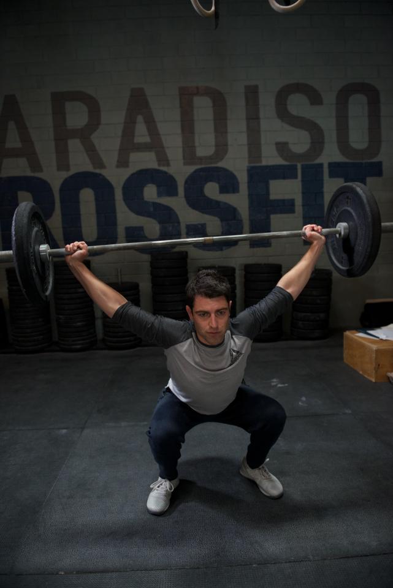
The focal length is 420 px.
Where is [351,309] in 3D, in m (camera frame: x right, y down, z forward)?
(1.89, 0.18, 5.09)

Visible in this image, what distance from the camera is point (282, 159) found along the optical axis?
4.85 m

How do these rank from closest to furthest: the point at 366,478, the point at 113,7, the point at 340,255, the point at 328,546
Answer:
the point at 328,546, the point at 366,478, the point at 340,255, the point at 113,7

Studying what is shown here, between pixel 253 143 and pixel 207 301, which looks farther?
pixel 253 143

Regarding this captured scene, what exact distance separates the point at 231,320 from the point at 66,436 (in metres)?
1.45

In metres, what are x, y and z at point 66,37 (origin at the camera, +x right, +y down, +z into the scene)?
(-1.45, -2.87, 4.64)

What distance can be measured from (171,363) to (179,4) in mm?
4513

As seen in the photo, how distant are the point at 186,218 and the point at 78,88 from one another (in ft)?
6.19

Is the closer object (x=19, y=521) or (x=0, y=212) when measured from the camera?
(x=19, y=521)

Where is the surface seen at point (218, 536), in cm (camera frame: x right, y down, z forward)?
(9, 98, 168)

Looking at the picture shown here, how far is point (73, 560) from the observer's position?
1.59 metres

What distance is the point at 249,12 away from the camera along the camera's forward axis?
468 centimetres

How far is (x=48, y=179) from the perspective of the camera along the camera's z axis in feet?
15.8

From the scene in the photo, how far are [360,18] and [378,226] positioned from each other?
13.1 feet

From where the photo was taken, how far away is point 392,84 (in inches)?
190

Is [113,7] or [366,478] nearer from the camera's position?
[366,478]

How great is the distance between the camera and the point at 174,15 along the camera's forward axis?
4637mm

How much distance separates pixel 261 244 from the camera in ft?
16.2

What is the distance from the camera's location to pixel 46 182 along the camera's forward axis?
480cm

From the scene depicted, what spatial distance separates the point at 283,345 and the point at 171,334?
9.67 ft

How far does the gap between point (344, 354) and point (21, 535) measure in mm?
2998

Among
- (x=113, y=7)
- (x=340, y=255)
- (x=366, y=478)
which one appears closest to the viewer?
(x=366, y=478)

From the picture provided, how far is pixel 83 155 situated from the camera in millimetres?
4781
